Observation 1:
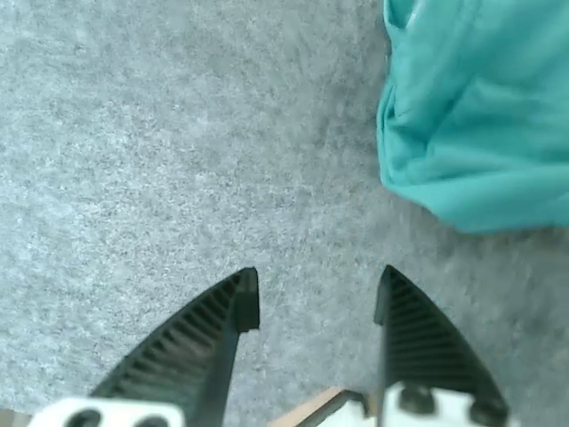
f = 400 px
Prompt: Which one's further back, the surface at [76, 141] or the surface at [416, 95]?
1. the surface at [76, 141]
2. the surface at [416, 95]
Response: 1

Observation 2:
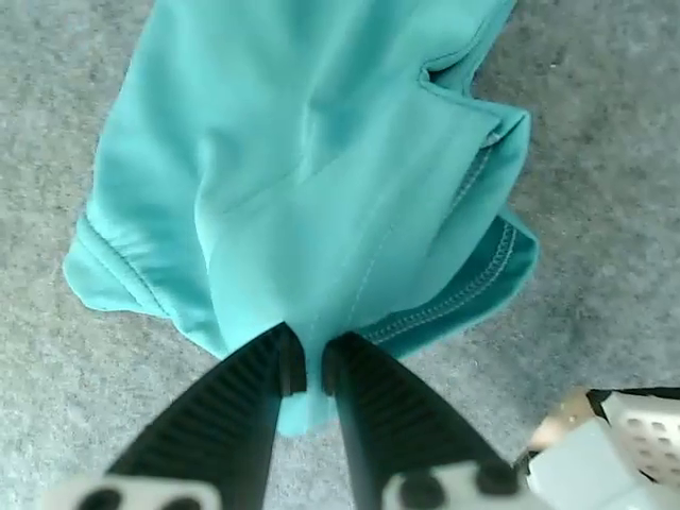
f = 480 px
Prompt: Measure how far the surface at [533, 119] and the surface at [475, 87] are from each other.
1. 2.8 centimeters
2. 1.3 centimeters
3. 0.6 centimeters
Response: 1

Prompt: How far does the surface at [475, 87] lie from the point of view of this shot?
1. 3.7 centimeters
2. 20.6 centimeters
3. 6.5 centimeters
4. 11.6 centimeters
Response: 2

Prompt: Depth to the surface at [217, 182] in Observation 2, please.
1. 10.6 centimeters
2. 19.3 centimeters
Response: 2

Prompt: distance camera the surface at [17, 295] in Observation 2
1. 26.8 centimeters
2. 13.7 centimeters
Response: 1

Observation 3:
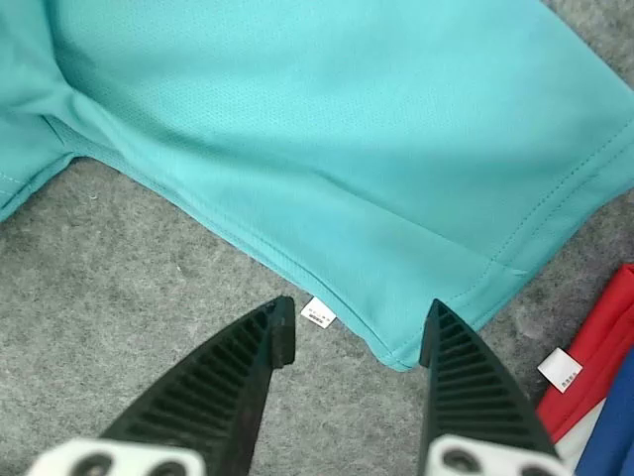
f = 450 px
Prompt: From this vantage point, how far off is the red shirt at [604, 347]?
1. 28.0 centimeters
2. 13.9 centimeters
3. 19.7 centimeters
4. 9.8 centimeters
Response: 3

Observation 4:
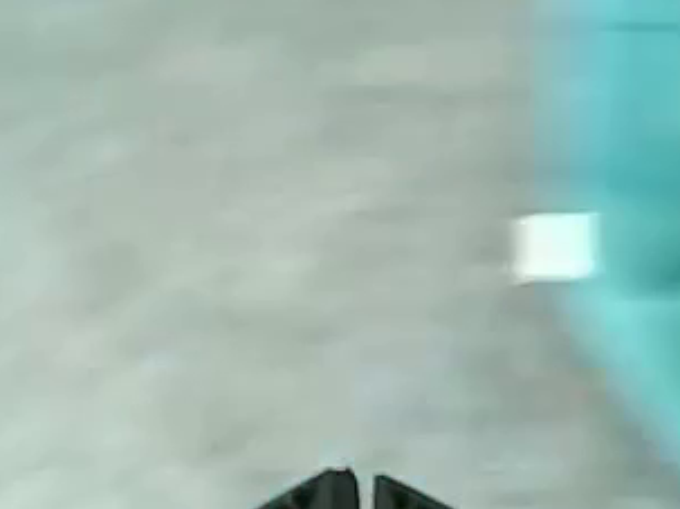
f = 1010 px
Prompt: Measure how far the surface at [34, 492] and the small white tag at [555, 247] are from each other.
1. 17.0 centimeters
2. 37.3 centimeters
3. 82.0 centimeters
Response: 1

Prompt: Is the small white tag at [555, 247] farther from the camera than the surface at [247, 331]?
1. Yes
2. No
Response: 2

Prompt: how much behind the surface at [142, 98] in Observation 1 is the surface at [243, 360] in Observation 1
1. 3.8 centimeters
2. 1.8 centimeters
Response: 1

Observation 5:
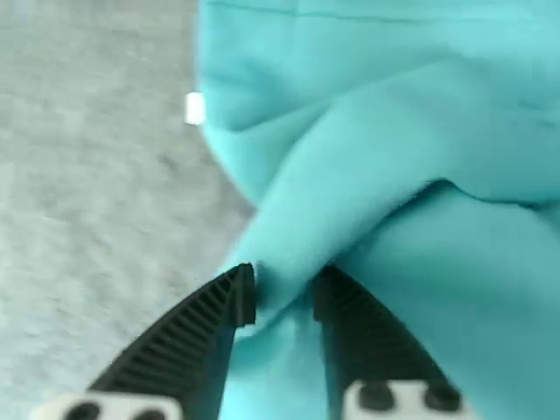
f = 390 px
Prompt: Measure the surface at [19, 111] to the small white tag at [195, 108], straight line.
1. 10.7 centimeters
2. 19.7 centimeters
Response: 1

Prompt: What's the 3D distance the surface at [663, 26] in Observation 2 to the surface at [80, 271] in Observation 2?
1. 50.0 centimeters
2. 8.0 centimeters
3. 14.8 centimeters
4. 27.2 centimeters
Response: 4

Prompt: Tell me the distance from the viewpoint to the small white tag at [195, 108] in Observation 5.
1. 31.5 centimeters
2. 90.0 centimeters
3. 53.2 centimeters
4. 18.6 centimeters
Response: 4

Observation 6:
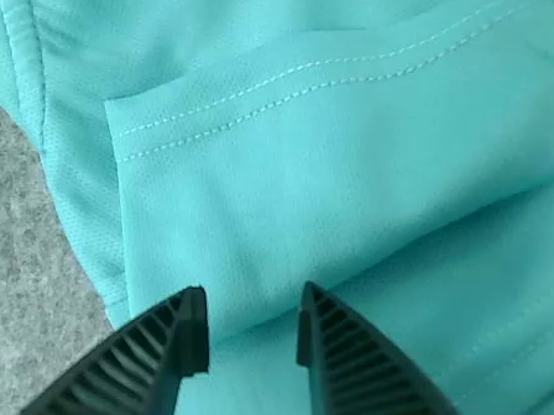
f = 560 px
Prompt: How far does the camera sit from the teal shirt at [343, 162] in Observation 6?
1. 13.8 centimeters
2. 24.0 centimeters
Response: 1

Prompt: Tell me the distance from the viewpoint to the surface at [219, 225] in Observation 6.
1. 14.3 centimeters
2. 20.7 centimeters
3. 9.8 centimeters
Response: 1

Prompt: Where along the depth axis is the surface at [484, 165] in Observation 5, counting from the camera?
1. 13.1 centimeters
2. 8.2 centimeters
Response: 1

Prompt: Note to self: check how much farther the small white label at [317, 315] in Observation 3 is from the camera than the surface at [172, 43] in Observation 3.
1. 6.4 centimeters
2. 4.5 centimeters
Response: 2

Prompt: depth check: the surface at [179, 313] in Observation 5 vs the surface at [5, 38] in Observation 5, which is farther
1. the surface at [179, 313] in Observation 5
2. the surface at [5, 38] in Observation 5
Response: 2

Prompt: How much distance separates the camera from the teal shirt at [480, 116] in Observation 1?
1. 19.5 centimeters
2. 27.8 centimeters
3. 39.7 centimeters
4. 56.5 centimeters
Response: 1

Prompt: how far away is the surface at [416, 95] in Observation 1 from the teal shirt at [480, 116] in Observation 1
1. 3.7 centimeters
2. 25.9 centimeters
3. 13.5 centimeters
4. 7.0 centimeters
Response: 1

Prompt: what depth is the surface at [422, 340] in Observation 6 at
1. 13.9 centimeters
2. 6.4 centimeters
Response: 1

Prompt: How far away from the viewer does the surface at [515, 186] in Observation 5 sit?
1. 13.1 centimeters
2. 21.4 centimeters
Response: 1

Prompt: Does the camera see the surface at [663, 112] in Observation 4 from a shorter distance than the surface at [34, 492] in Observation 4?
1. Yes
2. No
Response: 1

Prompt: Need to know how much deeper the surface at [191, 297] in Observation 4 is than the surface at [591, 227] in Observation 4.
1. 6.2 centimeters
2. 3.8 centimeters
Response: 1

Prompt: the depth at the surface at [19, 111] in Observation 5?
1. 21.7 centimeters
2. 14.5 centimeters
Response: 1

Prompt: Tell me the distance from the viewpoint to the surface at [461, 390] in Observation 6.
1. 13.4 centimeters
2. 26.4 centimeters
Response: 1

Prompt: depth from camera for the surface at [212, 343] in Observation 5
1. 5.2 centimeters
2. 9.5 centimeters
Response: 2

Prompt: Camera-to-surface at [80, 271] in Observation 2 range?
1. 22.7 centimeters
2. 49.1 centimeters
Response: 1

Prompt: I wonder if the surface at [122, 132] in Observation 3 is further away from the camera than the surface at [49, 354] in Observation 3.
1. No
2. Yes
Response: 1

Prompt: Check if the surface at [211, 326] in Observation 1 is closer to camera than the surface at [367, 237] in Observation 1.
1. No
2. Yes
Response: 2

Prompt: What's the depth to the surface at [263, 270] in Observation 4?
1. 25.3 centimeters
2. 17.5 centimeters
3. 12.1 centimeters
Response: 1

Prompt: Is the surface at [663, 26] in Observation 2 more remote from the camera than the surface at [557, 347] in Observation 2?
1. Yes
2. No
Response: 2

